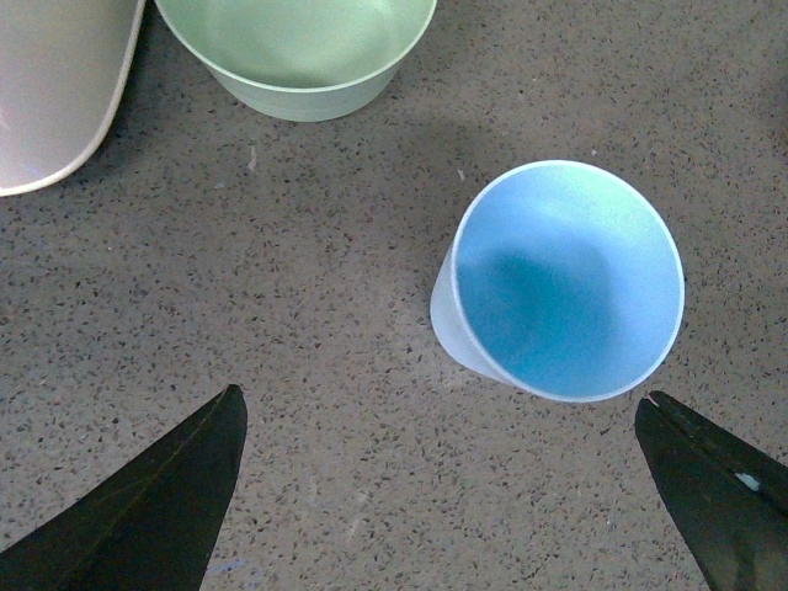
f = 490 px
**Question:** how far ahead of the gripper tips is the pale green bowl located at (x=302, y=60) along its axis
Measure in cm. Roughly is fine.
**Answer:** About 19 cm

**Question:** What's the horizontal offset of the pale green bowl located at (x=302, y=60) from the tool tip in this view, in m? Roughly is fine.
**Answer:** Left 0.05 m

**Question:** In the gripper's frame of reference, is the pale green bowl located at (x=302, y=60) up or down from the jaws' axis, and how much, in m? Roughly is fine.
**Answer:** Up 0.05 m

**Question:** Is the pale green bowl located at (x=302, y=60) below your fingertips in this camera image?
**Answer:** No

